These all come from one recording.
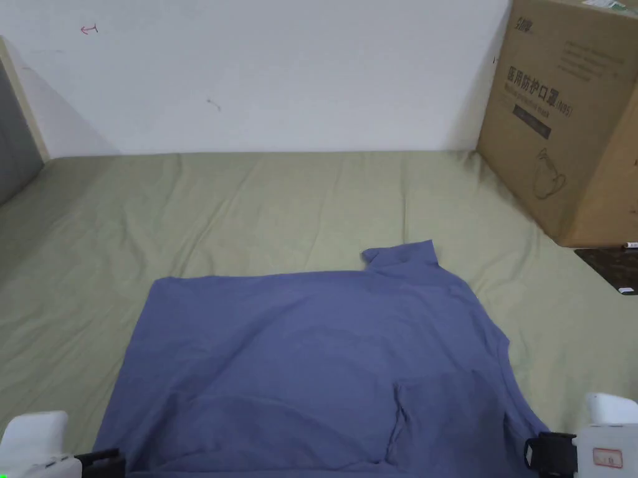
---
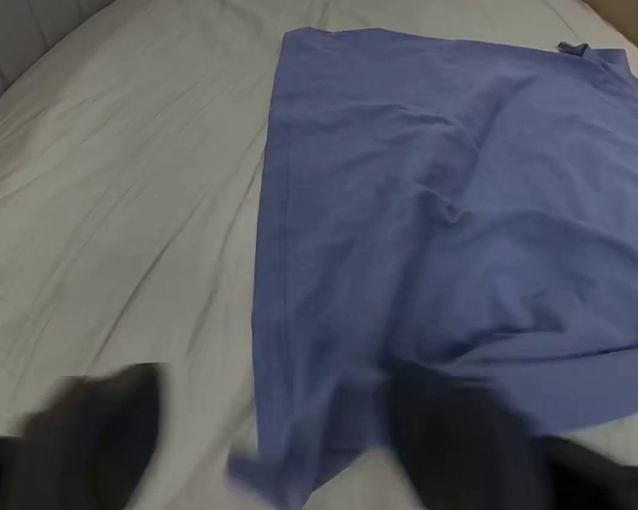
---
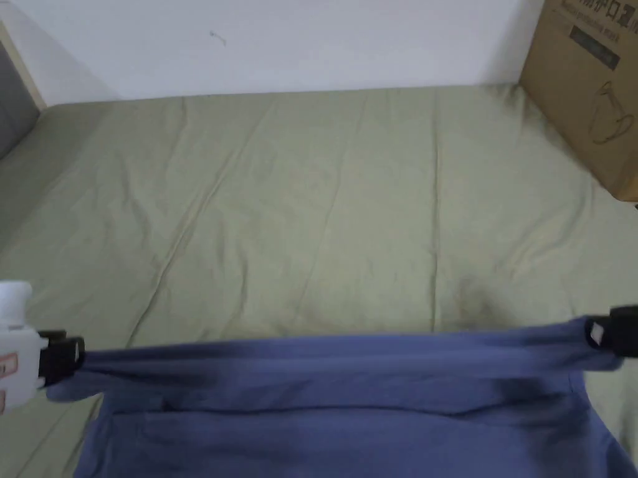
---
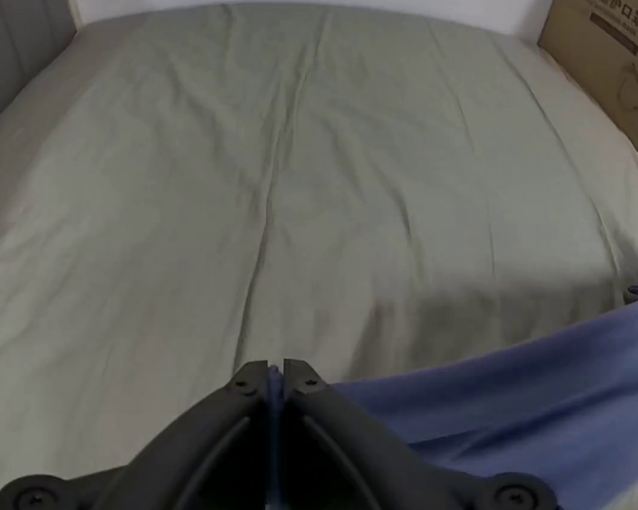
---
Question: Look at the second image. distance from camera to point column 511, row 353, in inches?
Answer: Roughly 6.6 inches.

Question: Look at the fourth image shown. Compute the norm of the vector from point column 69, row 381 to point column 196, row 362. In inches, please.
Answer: Roughly 4.6 inches.

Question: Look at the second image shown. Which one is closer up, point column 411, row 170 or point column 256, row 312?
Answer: Point column 256, row 312.

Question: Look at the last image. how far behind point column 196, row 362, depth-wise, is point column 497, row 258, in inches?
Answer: Roughly 3.7 inches.

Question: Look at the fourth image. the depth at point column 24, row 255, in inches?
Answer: Roughly 11.0 inches.

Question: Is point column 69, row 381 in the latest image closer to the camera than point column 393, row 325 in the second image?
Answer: No.

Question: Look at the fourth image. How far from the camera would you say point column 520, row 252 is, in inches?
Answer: Roughly 14.0 inches.

